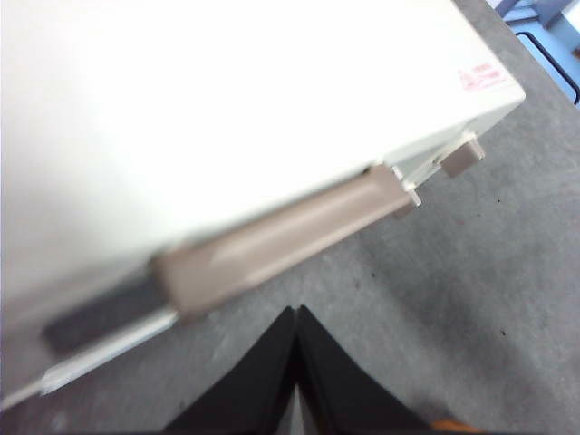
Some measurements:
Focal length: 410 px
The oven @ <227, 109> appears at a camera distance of 0.176m.
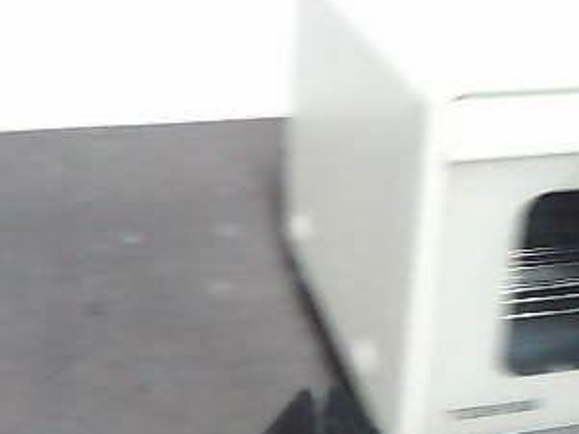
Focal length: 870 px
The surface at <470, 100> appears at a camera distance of 0.290m.
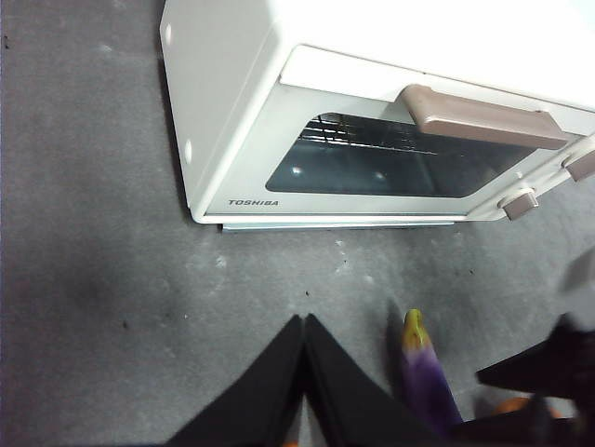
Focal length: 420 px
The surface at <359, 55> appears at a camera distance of 0.204m.
